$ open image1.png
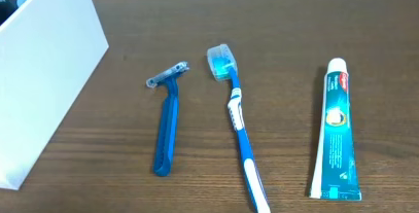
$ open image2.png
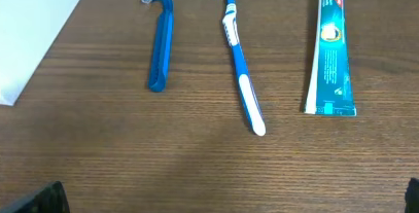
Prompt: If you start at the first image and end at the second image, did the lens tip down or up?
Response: down

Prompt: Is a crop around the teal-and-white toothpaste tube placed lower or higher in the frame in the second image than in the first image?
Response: higher

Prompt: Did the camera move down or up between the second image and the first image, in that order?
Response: up

